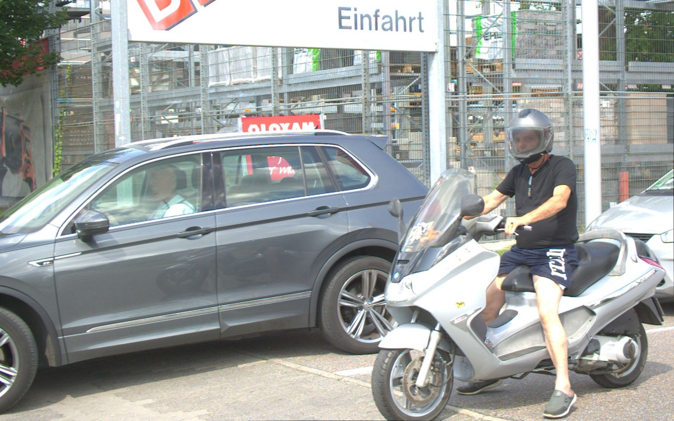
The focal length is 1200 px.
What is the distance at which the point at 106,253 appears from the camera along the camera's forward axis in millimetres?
7749

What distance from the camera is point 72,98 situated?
2678 cm

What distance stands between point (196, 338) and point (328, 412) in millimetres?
1474

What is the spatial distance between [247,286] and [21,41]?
760 inches

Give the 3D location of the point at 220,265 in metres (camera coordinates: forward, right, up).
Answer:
(8.03, -0.76, -0.39)

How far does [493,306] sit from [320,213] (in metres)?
2.21

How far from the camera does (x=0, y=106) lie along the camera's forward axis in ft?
103

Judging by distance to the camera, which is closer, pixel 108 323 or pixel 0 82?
pixel 108 323

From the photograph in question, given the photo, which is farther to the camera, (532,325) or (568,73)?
(568,73)

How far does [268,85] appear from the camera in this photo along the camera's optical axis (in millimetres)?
19758

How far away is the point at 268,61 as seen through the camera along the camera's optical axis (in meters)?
20.3

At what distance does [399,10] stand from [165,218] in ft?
19.1

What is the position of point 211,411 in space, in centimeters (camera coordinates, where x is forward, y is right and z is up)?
(713, -73, -121)

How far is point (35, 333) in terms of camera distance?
7.51 meters

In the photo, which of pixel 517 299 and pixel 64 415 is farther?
pixel 64 415

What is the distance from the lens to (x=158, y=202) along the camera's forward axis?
9376 mm

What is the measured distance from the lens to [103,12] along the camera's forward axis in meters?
26.4

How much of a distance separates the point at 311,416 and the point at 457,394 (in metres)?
0.87

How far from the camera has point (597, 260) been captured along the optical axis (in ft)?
21.9

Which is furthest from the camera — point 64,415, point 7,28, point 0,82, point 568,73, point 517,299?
point 0,82

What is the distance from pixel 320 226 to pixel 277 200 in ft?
3.20

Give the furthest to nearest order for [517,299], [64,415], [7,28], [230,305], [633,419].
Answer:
[7,28]
[230,305]
[64,415]
[517,299]
[633,419]

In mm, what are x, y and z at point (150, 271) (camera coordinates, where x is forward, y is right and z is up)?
(7854, -1201, -421)
